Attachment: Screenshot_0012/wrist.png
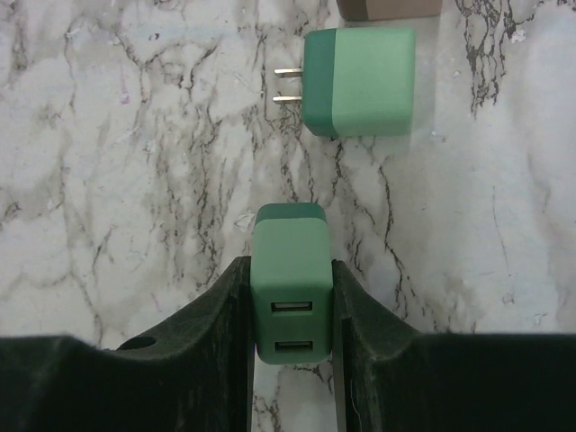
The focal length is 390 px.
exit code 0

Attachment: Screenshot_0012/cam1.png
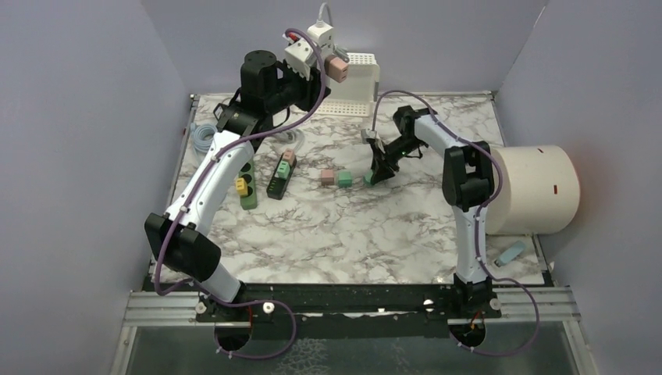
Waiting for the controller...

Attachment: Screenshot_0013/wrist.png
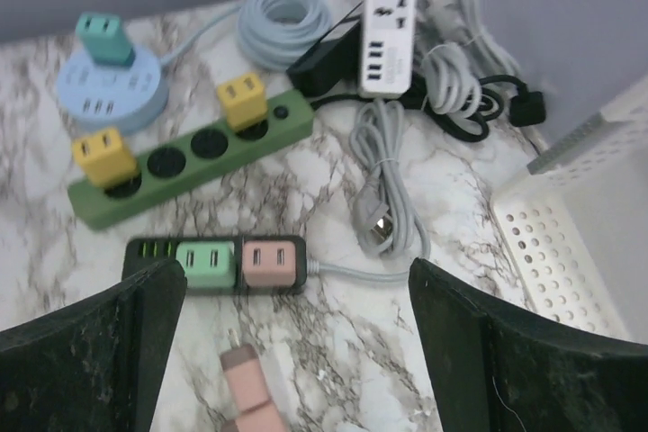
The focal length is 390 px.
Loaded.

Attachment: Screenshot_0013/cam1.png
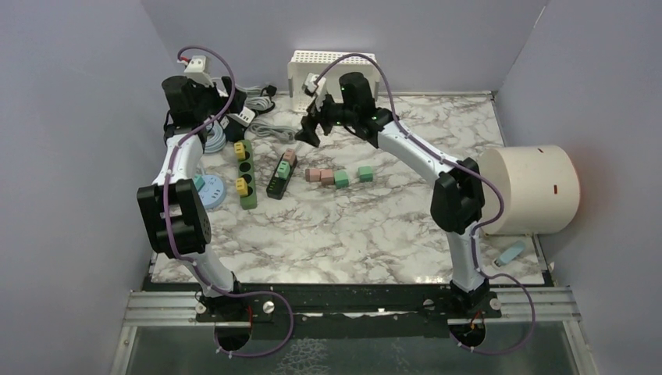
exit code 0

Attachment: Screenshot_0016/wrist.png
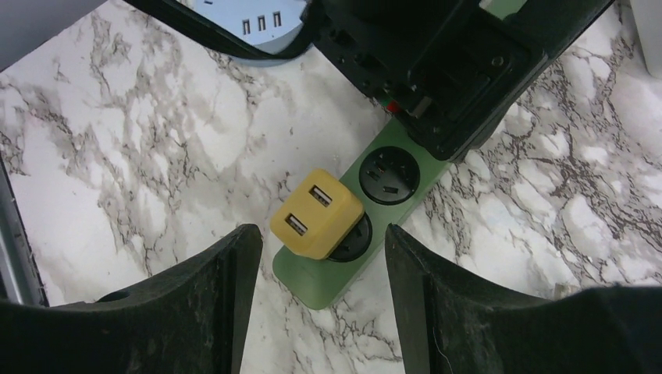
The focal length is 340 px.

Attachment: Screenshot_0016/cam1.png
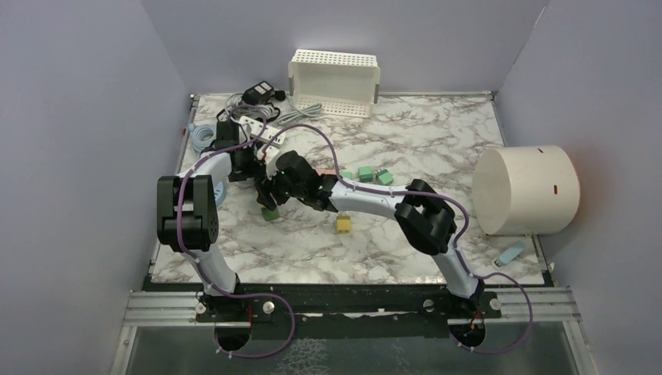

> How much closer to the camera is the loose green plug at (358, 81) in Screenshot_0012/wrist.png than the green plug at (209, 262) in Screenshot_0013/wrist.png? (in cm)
13.9 cm.
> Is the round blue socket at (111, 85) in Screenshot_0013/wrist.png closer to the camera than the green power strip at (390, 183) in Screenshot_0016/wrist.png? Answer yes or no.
No.
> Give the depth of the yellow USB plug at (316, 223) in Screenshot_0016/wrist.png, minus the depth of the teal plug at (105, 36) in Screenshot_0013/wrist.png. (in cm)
-21.4 cm.
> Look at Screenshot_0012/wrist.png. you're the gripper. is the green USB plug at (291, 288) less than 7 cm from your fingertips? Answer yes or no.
Yes.
